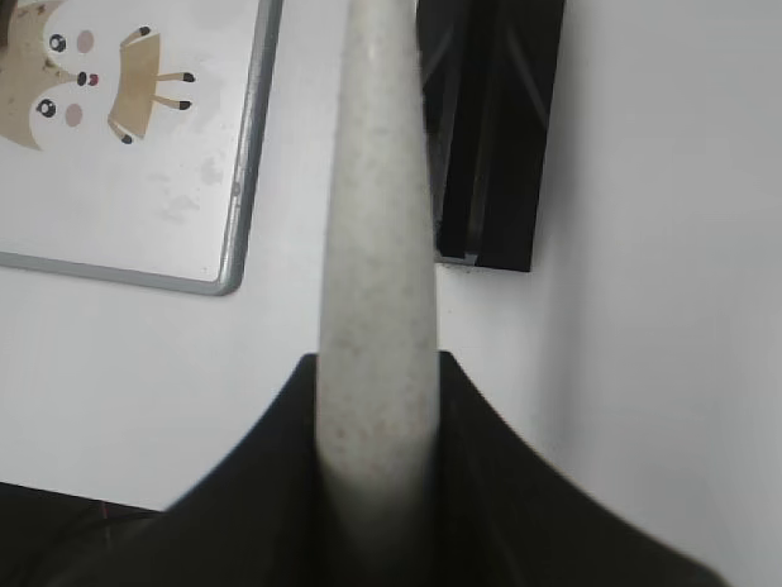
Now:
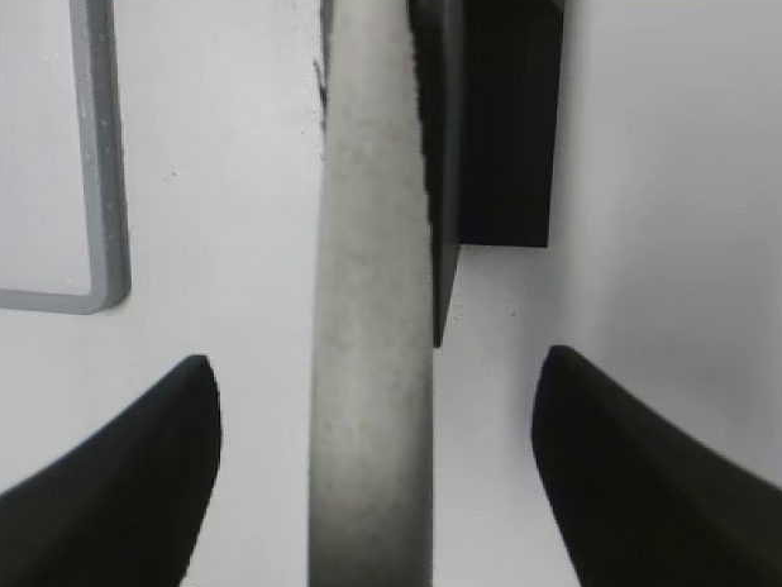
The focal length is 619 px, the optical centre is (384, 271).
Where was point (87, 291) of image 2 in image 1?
[215, 279]
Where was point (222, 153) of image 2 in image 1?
[323, 195]
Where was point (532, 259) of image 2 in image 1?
[519, 280]
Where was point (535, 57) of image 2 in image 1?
[528, 153]
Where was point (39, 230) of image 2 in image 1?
[190, 234]
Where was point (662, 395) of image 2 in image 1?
[604, 380]
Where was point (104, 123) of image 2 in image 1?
[250, 169]
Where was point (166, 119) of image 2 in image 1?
[290, 171]
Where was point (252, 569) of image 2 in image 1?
hidden
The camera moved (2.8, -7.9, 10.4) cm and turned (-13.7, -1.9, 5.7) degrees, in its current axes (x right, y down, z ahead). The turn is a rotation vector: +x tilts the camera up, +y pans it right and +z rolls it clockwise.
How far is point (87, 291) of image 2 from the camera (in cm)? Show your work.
In image 1: (215, 279)
Lens distortion: small
Without the rotation = (215, 279) rotated by (13.7, 1.9, -5.7) degrees = (228, 146)
Shift in y = 146 - 291 = -145 px
Pixels from centre = 146 - 271 = -125 px
Depth = (focal length * move down - pixels from centre * move ahead) / shift = (619 * (-7.9) - (-125) * 10.4) / (-145) = (-4890.1 - (-1300)) / (-145) = -3590.1 / (-145) = 24.8 cm
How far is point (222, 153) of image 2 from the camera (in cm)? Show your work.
In image 1: (323, 195)
Lens distortion: small
Without the rotation = (323, 195) rotated by (13.7, 1.9, -5.7) degrees = (325, 44)
Shift in y = 44 - 153 = -109 px
Pixels from centre = 44 - 271 = -227 px
Depth = (focal length * move down - pixels from centre * move ahead) / shift = (619 * (-7.9) - (-227) * 10.4) / (-109) = (-4890.1 - (-2360.8)) / (-109) = -2529.3 / (-109) = 23.2 cm
